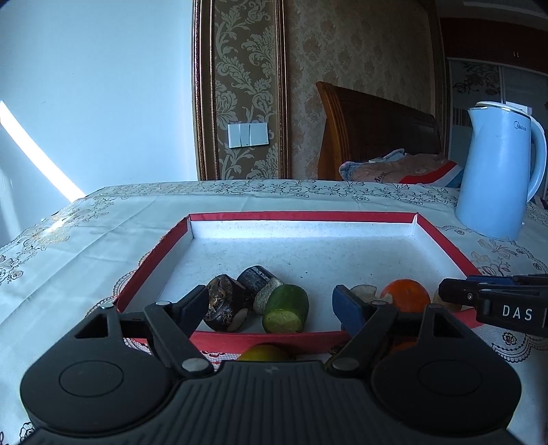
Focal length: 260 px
How do the spot at pixel (x=404, y=88) and the spot at pixel (x=263, y=119) compare, which is closer to the camera?
A) the spot at pixel (x=404, y=88)
B) the spot at pixel (x=263, y=119)
=> B
Need the farther of the spot at pixel (x=355, y=170) and the spot at pixel (x=133, y=235) from the camera.
A) the spot at pixel (x=133, y=235)
B) the spot at pixel (x=355, y=170)
=> B
Is the spot at pixel (x=263, y=137) further back in the scene than the spot at pixel (x=212, y=344)?
A) Yes
B) No
=> A
the depth at the spot at pixel (x=391, y=64)?
A) 427 cm
B) 250 cm
C) 147 cm
=> C
I want to know how far the spot at pixel (x=263, y=137) is from the spot at pixel (x=133, y=235).
A) 74 cm
B) 38 cm
=> A
How far is the spot at pixel (x=355, y=170) away from the spot at pixel (x=212, y=344)?
A) 108 cm
B) 54 cm
C) 216 cm
=> A
How far is the spot at pixel (x=404, y=88) from the spot at pixel (x=391, y=64)?
A) 54 cm
B) 102 cm
C) 15 cm
D) 29 cm
=> D
